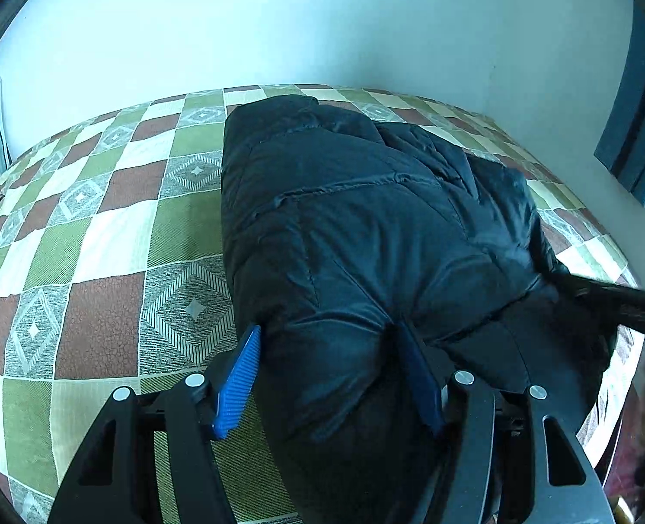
Estimate depth: the spot at (147, 391).
5.5 inches
How far does the camera sit from the spot at (292, 351)?
4.0 inches
Does the spot at (336, 119) appear closer to the camera than the spot at (349, 417) in this picture? Return a boolean.
false
How far are the spot at (438, 202) and the spot at (336, 119) from each other?
4.5 inches
